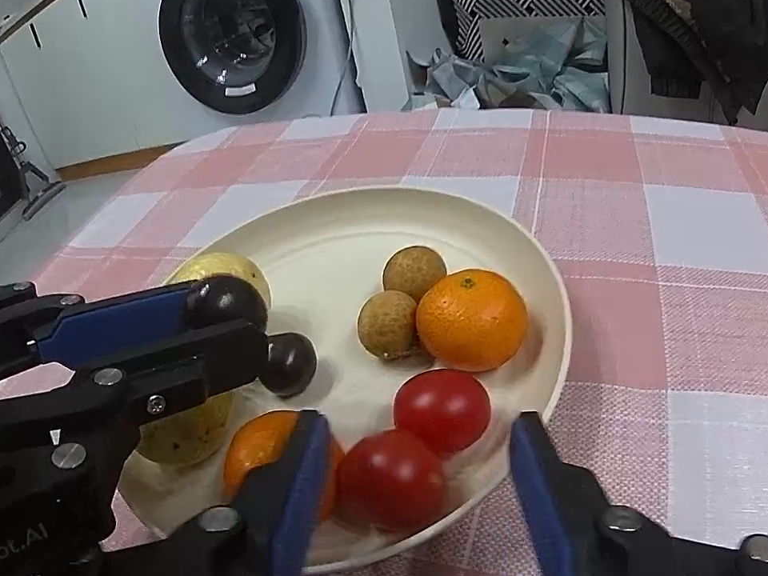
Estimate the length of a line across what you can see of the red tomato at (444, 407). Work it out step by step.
Physical size ~ 2.9 cm
Edge pixels: (405, 382), (482, 433)
Apparent size = sqrt((482 - 405)**2 + (433 - 382)**2) = 92 px
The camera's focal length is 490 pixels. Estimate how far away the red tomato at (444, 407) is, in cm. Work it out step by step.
Distance from the camera = focal length * physical size / apparent size = 490 * 2.9 / 92 = 15.4 cm
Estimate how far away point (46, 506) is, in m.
0.06
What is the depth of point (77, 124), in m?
1.59
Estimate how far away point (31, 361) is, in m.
0.11
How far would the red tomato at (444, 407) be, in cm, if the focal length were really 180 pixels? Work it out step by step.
Distance from the camera = focal length * physical size / apparent size = 180 * 2.9 / 92 = 5.7 cm
